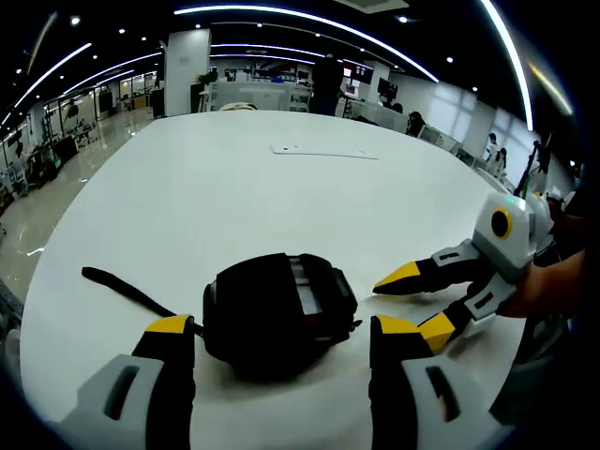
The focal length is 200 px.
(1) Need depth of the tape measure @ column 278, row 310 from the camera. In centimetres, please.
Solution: Approximately 7.6 centimetres.
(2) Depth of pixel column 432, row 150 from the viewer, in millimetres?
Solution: Approximately 973 millimetres.
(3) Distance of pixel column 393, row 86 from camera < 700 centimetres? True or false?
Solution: True.
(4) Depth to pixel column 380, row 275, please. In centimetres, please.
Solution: Approximately 19.7 centimetres.
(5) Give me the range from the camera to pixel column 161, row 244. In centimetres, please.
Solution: Approximately 18.5 centimetres.
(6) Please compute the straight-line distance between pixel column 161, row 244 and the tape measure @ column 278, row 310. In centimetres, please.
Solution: Approximately 17.7 centimetres.
